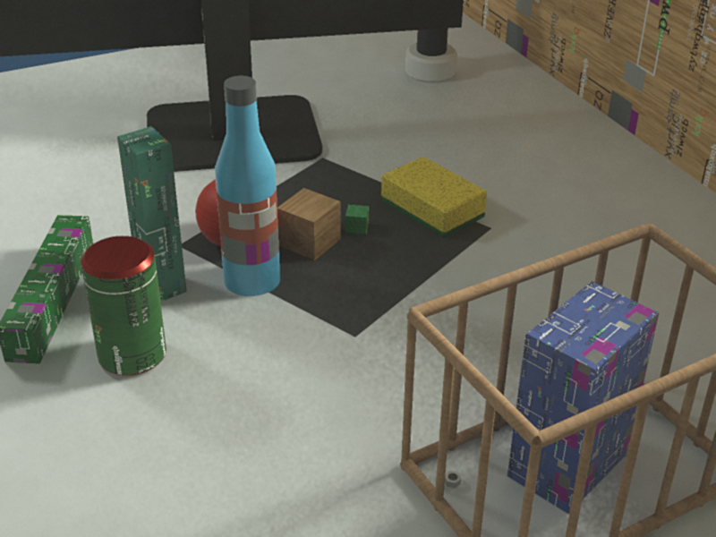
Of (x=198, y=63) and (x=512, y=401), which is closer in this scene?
(x=512, y=401)

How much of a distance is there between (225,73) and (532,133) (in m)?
0.410

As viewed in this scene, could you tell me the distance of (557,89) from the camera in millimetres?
1515

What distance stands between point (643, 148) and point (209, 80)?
56.0cm

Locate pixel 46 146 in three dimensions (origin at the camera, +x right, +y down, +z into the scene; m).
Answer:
(-0.399, -0.157, 1.372)

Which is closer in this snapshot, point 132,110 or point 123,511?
point 123,511

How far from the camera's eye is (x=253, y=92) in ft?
3.303

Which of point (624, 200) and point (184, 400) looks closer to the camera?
point (184, 400)

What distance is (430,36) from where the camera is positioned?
150.1 cm

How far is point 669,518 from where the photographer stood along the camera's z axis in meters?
0.870

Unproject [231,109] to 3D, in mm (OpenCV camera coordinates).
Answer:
(-120, -150, 1012)

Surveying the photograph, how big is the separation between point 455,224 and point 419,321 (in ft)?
1.359

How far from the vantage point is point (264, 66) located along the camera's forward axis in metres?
1.567

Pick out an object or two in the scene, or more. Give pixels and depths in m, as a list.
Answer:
- bottle (246, 197): 1.048 m
- box (45, 291): 1.054 m

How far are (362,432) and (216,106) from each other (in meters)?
0.548

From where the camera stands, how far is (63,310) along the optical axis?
1091mm

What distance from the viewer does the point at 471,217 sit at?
1.228 m

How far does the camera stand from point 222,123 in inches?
53.35
